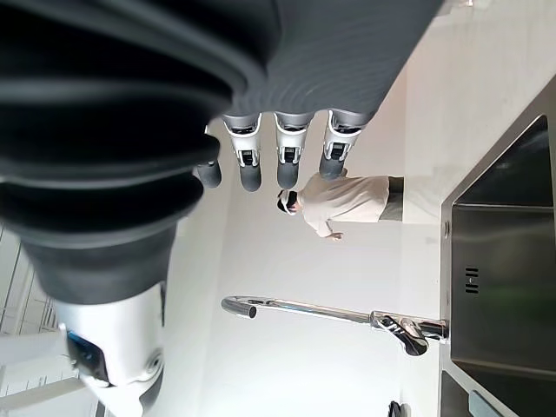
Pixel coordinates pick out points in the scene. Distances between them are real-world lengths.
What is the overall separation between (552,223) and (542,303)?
0.120m

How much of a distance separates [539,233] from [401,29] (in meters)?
0.524

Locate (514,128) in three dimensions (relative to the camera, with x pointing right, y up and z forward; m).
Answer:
(0.241, 0.092, 0.260)

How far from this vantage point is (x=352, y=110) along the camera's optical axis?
93 millimetres

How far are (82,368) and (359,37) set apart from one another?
0.102 m

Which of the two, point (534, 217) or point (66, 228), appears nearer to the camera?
point (66, 228)

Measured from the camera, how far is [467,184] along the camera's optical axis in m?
0.383

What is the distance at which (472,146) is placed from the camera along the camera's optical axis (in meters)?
0.393

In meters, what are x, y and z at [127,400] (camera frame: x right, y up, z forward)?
(-0.036, -0.047, 0.072)

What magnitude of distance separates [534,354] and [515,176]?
269mm

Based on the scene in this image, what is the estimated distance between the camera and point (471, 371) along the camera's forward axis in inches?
15.49

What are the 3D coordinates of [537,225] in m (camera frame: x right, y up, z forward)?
(0.415, -0.002, 0.412)

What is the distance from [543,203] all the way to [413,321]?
26.3 cm

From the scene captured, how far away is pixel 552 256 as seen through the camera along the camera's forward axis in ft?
1.316

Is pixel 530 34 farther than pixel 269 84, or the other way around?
pixel 530 34

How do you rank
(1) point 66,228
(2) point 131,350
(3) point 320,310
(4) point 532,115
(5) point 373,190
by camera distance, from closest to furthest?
(1) point 66,228 → (2) point 131,350 → (4) point 532,115 → (3) point 320,310 → (5) point 373,190

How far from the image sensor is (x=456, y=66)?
1.620 feet

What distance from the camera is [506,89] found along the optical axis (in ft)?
0.954

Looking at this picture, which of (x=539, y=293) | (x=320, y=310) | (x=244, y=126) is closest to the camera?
(x=244, y=126)

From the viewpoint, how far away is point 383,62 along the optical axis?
71 millimetres

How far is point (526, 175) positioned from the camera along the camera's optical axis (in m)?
0.321

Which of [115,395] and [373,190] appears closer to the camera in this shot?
[115,395]

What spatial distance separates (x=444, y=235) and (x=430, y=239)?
6.07 inches
